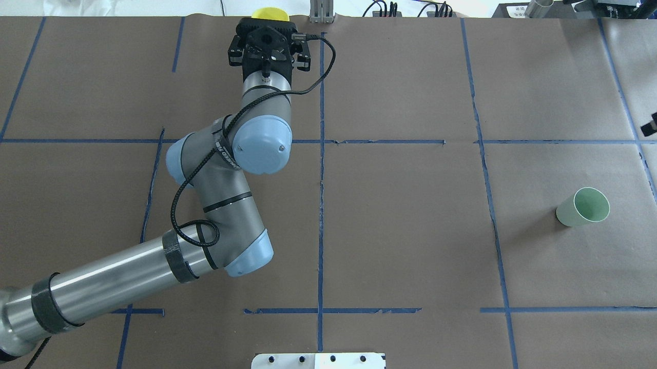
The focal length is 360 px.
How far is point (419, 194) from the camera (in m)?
0.853
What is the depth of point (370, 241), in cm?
81.0
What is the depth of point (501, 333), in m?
0.740
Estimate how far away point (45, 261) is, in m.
0.789
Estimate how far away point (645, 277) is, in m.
0.789
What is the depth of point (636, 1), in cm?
116.1
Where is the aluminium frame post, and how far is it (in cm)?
(322, 12), 99.3 cm
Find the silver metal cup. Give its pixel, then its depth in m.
(533, 10), 1.079 m
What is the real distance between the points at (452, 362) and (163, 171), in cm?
76.8
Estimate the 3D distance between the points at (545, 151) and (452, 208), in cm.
29.2
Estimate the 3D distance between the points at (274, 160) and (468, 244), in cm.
53.6
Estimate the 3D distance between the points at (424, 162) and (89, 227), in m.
0.796
